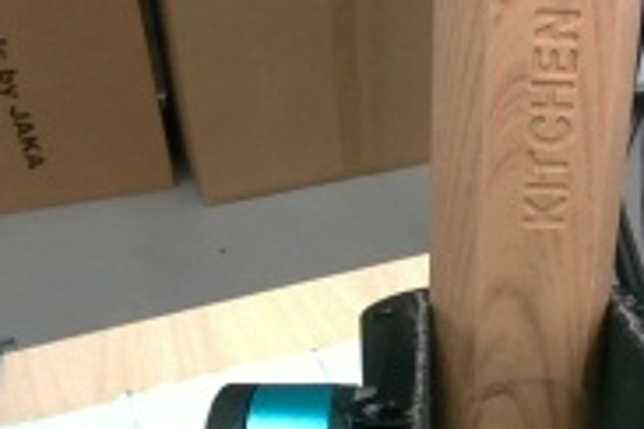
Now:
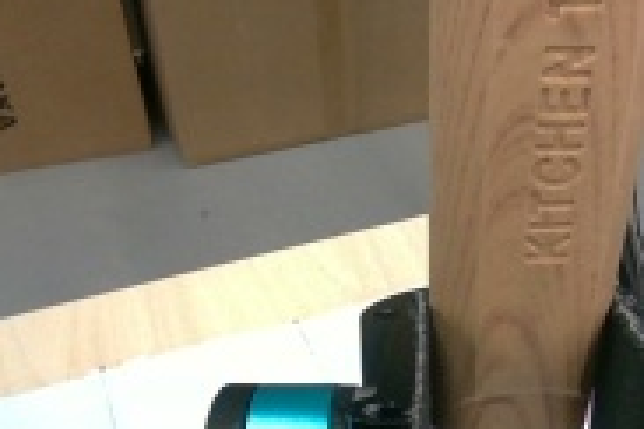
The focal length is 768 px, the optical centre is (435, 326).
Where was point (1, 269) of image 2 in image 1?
[26, 302]
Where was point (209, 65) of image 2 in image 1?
[230, 107]
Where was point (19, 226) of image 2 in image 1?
[44, 262]
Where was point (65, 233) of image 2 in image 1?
[88, 269]
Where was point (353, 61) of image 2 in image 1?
[370, 104]
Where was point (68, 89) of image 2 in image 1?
[95, 130]
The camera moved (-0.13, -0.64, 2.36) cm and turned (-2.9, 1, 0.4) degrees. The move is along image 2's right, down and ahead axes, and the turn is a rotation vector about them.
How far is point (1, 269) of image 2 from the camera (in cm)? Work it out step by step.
Same point in image 1: (26, 302)
Lens distortion: small
With the camera's turn undone = (26, 302) rotated by (2.9, -1, -0.4) degrees = (7, 266)
Parallax in x = 7 - 1 = 6 px, too small to triangulate
Depth by eye ≈ 153.5 cm
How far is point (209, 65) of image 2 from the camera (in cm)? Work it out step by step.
Same point in image 1: (230, 107)
Lens distortion: small
With the camera's turn undone = (230, 107) rotated by (2.9, -1, -0.4) degrees = (210, 65)
Parallax in x = 210 - 209 = 1 px, too small to triangulate
Depth by eye ≈ 168.8 cm
